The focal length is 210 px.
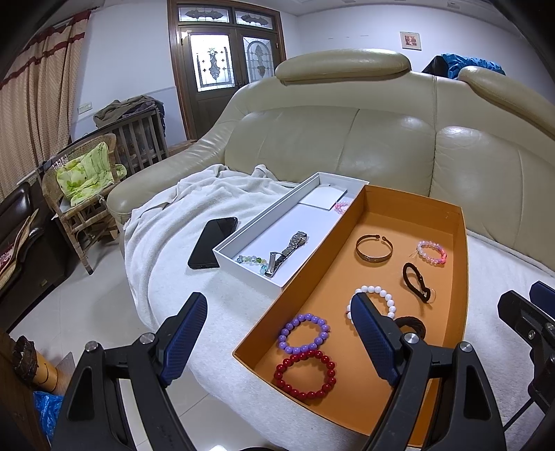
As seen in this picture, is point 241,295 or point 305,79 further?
point 305,79

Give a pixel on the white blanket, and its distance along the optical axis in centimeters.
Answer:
(180, 222), 45.3 centimeters

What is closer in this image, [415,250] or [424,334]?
[424,334]

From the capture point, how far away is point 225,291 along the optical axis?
305 millimetres

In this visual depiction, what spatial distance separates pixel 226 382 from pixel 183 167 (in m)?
0.715

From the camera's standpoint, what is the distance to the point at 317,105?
60.9cm

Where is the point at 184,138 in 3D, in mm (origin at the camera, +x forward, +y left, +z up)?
(2350, 1192, 1287)

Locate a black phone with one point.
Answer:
(212, 243)

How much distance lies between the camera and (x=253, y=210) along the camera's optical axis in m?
0.475

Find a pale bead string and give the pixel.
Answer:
(250, 259)

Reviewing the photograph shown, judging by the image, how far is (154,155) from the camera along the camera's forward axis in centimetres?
156.9

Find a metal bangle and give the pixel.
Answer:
(374, 245)

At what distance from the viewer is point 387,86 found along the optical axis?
47.2cm

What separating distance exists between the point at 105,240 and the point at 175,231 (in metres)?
1.499

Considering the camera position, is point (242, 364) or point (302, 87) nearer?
point (242, 364)

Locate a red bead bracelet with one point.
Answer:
[305,375]

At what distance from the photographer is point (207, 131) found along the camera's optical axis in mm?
2584

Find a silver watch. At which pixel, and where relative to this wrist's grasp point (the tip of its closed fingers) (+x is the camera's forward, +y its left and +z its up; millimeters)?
(286, 253), offset (203, -15, 10)

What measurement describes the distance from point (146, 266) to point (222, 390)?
0.299 meters

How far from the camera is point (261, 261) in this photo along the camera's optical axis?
329 millimetres

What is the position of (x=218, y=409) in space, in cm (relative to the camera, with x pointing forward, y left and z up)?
(50.5, 18.9, -55.3)

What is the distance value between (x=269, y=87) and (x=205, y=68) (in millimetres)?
2359

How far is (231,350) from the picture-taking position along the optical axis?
236 millimetres
